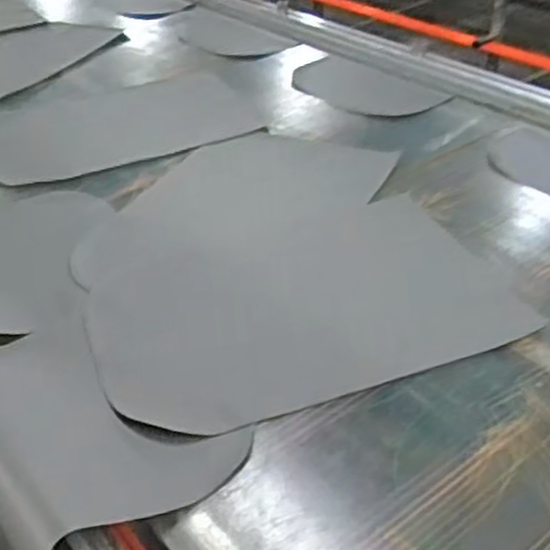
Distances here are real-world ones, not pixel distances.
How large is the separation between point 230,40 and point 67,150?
730mm

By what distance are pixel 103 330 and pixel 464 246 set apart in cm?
61.8

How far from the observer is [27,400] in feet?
3.403

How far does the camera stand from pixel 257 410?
1.006 meters

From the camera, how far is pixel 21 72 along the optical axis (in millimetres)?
2018

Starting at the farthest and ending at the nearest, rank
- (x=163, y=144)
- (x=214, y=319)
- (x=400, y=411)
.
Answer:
(x=163, y=144) > (x=214, y=319) > (x=400, y=411)

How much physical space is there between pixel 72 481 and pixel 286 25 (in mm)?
1566

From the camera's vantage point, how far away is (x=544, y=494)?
2.949 feet

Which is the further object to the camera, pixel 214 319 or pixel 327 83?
pixel 327 83

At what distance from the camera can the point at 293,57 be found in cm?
195.9

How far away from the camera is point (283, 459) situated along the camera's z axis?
95.2cm

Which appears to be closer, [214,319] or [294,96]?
[214,319]

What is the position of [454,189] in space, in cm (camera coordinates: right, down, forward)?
(34.2, -16.3, 144.2)

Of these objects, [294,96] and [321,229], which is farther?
[294,96]

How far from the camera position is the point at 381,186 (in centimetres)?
144.1

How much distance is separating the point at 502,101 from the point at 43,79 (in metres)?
1.177

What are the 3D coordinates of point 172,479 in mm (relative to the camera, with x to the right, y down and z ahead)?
(-129, 257, 938)

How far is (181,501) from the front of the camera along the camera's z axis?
91.7cm

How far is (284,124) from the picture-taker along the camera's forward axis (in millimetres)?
1665

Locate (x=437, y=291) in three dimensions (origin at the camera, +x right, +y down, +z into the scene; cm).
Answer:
(25.2, 2.5, 117.7)

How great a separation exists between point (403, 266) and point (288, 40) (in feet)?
3.463

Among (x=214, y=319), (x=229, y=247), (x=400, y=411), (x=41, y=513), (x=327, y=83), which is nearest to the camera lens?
(x=41, y=513)

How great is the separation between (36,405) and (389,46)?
143.2 centimetres
